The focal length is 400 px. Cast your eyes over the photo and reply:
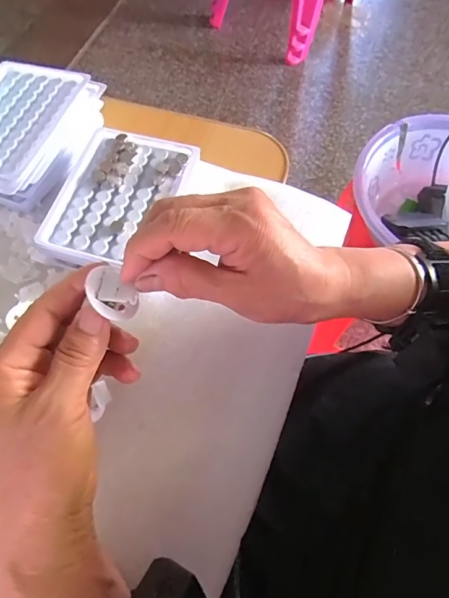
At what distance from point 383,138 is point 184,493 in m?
0.60

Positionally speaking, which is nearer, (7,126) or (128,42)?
(7,126)

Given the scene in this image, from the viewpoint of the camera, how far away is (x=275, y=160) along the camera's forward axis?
1.377 ft

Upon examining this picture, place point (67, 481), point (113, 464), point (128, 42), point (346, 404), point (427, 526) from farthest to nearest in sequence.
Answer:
point (128, 42)
point (346, 404)
point (427, 526)
point (113, 464)
point (67, 481)

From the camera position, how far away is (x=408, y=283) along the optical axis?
26.1 cm

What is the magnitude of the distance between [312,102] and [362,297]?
58.37 inches

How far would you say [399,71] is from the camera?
1.59 meters

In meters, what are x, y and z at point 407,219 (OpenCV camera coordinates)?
(0.270, -0.117, 0.595)

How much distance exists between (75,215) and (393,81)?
1643 mm

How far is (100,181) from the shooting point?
13.30 inches

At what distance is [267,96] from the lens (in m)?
1.54

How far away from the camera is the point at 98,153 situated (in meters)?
0.35

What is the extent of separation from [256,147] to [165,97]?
51.93 inches

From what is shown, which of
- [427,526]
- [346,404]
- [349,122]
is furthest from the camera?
[349,122]

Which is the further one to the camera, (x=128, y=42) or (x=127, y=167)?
(x=128, y=42)

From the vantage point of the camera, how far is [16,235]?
34.8 cm

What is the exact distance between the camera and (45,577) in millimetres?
183

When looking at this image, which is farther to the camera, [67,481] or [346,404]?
[346,404]

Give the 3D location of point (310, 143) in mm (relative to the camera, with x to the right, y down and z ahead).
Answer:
(303, -546, 1419)

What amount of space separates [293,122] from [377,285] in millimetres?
1388

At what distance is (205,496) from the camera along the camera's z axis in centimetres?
26.6

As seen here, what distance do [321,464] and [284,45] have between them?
5.748 feet

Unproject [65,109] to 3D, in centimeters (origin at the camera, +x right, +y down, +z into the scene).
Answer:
(-14.1, -16.7, 35.7)
